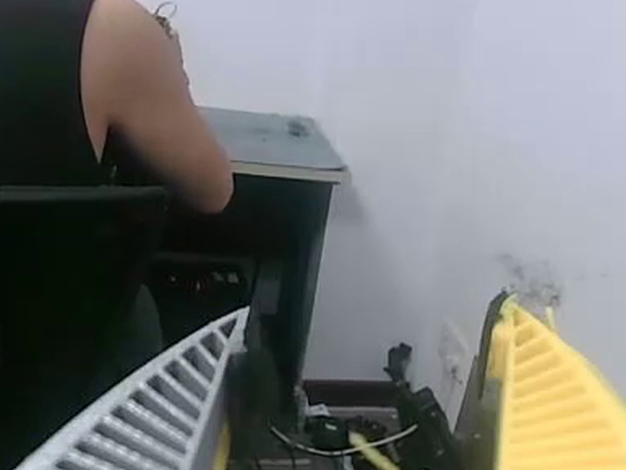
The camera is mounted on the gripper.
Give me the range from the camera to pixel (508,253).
146.3 cm
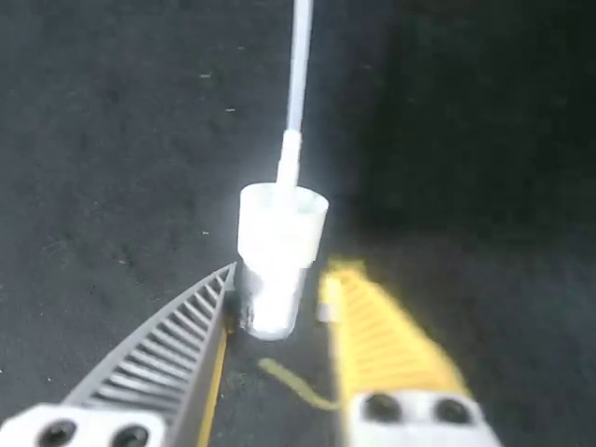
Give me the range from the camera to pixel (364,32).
12.7 cm
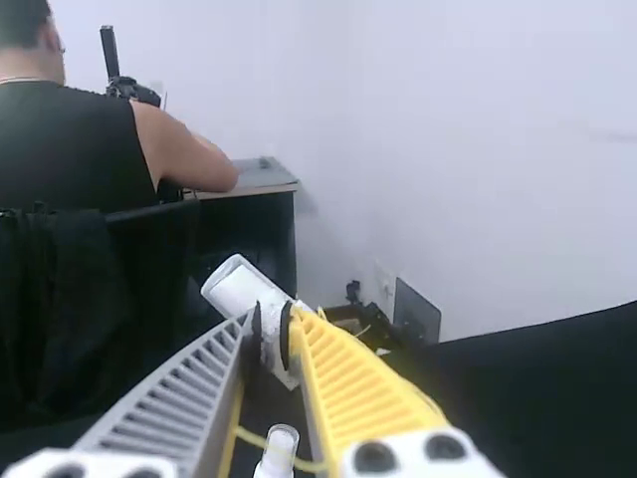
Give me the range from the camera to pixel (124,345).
67.2 cm
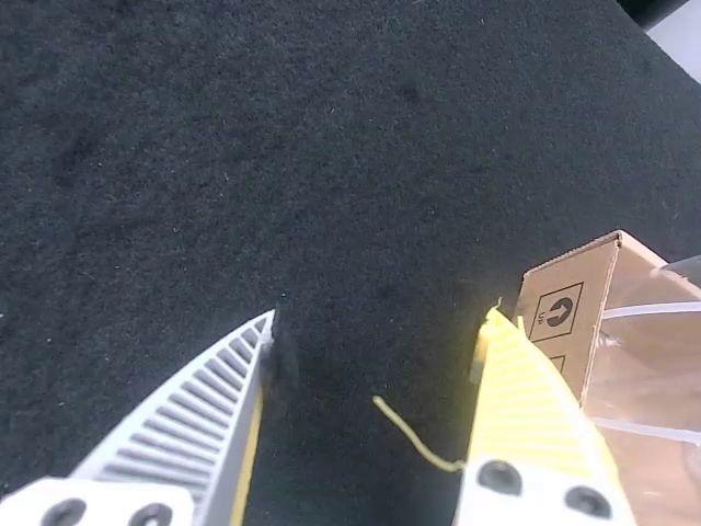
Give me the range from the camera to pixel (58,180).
16.9 cm
